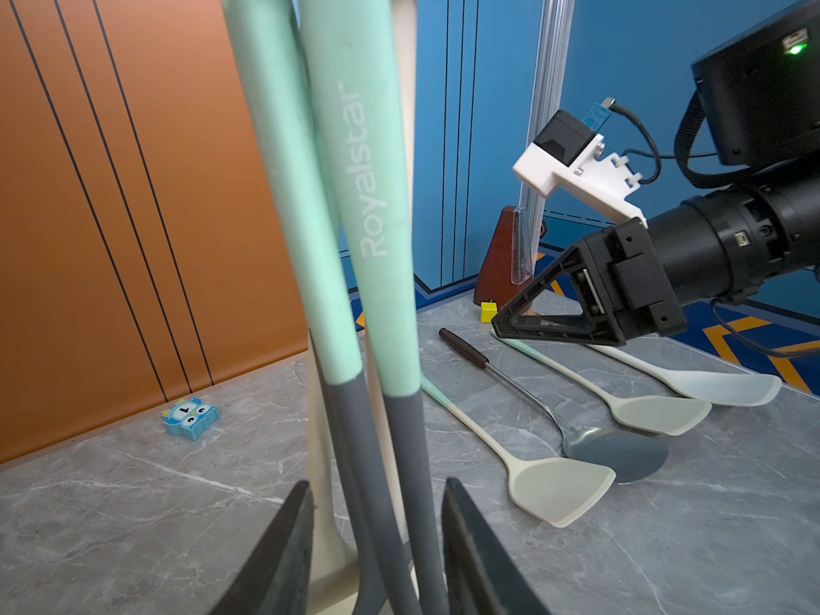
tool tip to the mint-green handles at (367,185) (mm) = 77
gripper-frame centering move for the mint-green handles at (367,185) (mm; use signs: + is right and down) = [-3, -76]
